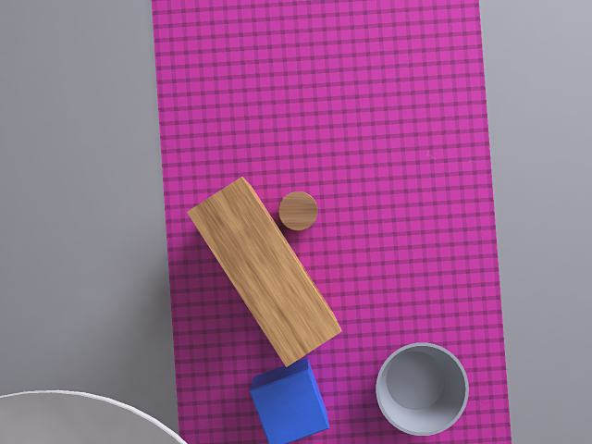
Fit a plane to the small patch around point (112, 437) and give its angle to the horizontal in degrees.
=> 38
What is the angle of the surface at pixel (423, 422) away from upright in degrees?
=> 19
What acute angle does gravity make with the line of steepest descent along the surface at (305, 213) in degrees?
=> 90
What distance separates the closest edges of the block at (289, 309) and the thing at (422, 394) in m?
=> 0.045
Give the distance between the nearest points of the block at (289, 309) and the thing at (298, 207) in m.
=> 0.005
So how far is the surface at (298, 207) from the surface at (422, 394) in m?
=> 0.172
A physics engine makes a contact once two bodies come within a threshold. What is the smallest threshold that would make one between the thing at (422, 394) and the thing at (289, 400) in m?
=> 0.038
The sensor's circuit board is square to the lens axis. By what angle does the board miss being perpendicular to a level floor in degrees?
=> 89
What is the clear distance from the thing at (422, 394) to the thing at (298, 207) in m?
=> 0.108
